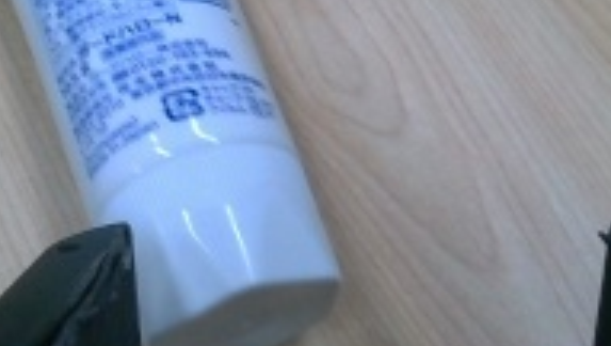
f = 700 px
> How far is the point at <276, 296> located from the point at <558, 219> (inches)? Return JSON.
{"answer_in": 2.8}
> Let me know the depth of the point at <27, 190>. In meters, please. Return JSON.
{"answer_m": 0.153}
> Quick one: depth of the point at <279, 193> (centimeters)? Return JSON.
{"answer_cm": 12.2}
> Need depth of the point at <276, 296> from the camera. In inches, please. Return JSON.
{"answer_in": 4.7}
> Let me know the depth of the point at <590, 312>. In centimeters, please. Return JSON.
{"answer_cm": 14.5}
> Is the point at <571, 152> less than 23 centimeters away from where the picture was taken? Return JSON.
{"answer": true}
